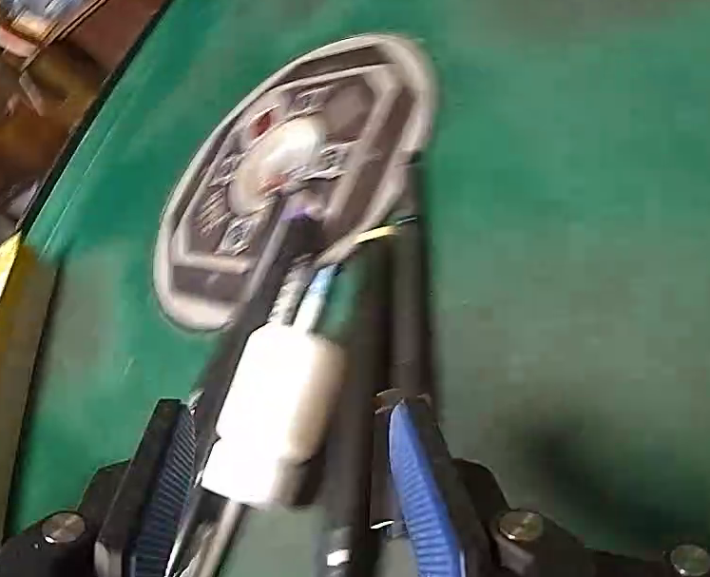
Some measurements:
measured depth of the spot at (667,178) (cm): 16.8
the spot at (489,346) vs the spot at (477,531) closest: spot at (477,531)
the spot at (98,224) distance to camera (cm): 43.1
